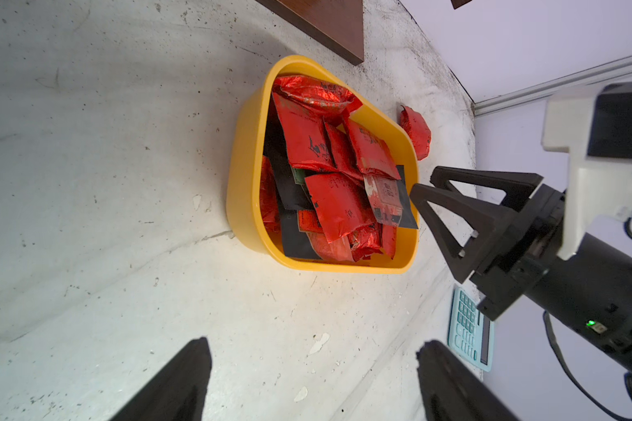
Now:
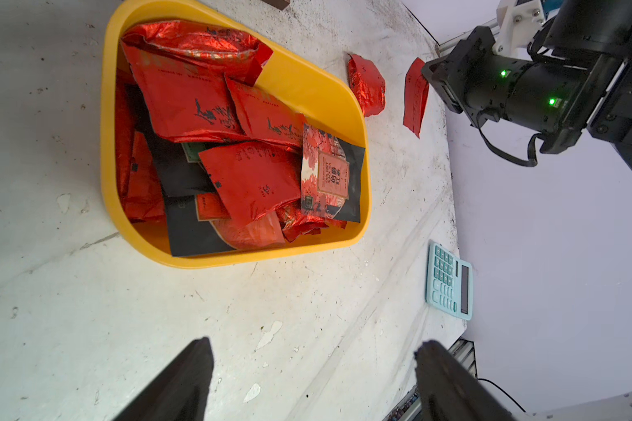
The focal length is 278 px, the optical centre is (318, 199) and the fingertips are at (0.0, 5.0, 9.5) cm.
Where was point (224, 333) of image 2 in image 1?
[286, 334]
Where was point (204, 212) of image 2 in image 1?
[302, 224]
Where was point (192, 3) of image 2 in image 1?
[316, 64]
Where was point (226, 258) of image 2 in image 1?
[312, 265]
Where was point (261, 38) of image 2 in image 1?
[354, 93]
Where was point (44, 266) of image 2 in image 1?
[178, 249]
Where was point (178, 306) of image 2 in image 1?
[258, 302]
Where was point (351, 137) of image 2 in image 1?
[405, 178]
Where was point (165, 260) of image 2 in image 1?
[280, 257]
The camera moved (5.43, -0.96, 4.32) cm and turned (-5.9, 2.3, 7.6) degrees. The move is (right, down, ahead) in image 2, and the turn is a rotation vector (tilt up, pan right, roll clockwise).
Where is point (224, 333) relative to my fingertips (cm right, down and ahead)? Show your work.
In image 1: (286, 334)
Lens distortion: small
With the camera's turn undone = (286, 334) rotated by (5.9, -2.3, -7.6) degrees = (292, 304)
Shift in x = 292 - 224 = 68 px
Pixels from centre = 292 - 318 = -26 px
Depth = (focal length * move right - pixels from centre * move ahead) / shift = (278 * 5.43 - (-26) * 4.32) / 68 = (1509.54 - (-112.32)) / 68 = 1621.86 / 68 = 23.9 cm
Right of the camera ≈ -8.1 cm
Down from the camera ≈ 10.8 cm
Offset = (right, down, depth) - fingertips = (-8.1, 10.8, 23.9) - (0.0, 5.0, 9.5) = (-8.1, 5.8, 14.4) cm
If I closed now, would that point be between the fingertips? no
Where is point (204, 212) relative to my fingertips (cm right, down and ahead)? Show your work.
In image 1: (302, 224)
Lens distortion: small
With the camera's turn undone = (302, 224) rotated by (5.9, -2.3, -7.6) degrees = (292, 198)
Shift in x = 292 - 204 = 88 px
Pixels from centre = 292 - 318 = -26 px
Depth = (focal length * move right - pixels from centre * move ahead) / shift = (278 * 5.43 - (-26) * 4.32) / 88 = (1509.54 - (-112.32)) / 88 = 1621.86 / 88 = 18.4 cm
Right of the camera = (x - centre x) * depth / focal length = (204 - 318) * 18.4 / 278 = -7.5 cm
Down from the camera = (y - centre y) * depth / focal length = (212 - 199) * 18.4 / 278 = 0.9 cm
Offset = (right, down, depth) - fingertips = (-7.5, 0.9, 18.4) - (0.0, 5.0, 9.5) = (-7.5, -4.1, 8.9) cm
If I closed now, would that point be between the fingertips? no
